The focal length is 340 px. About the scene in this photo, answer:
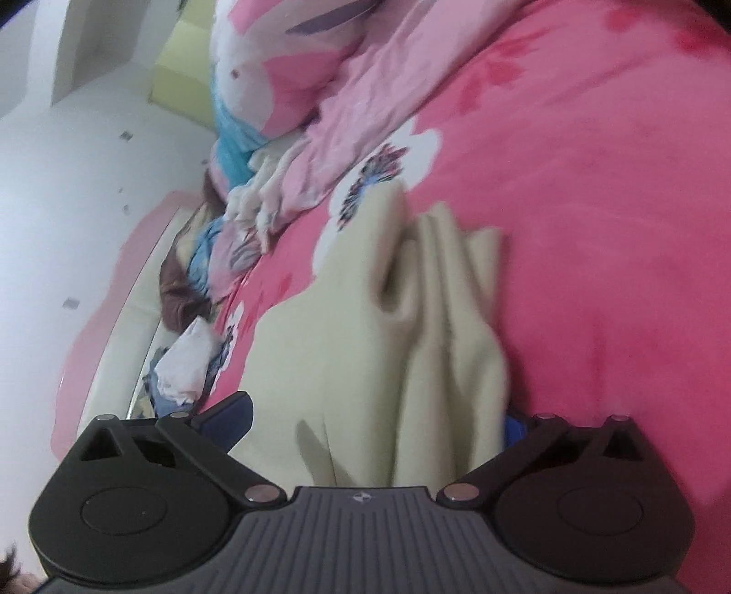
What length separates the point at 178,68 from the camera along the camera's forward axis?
61.21 inches

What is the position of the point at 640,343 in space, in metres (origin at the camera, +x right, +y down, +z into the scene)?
(0.096, 0.011, 0.088)

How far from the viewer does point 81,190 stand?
1.313 m

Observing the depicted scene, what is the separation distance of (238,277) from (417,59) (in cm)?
84.0

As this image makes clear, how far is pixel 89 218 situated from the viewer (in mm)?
1314

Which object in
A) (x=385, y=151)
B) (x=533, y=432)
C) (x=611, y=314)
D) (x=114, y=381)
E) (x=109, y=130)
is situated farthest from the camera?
(x=109, y=130)

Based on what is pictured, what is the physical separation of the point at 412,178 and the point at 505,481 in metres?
0.294

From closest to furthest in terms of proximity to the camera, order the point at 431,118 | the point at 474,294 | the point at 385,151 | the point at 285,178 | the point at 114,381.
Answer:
1. the point at 474,294
2. the point at 431,118
3. the point at 385,151
4. the point at 285,178
5. the point at 114,381

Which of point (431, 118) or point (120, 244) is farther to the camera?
point (120, 244)

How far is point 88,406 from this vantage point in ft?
3.333

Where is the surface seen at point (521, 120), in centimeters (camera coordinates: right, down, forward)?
(11.3, -13.5, 19.5)

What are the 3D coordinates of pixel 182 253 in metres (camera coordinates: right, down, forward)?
(-0.756, -0.245, 1.288)

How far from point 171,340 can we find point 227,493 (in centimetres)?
143.4

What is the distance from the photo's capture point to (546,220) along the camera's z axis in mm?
149

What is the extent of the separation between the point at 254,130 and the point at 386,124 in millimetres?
441

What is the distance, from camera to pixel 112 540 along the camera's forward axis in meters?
0.035

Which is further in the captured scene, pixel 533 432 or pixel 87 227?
pixel 87 227

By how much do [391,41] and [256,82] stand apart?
0.313 meters

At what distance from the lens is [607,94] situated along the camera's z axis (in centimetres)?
13.0

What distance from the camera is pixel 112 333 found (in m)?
1.198

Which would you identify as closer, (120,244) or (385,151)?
(385,151)

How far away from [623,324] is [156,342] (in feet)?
4.965

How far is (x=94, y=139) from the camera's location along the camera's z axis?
56.42 inches
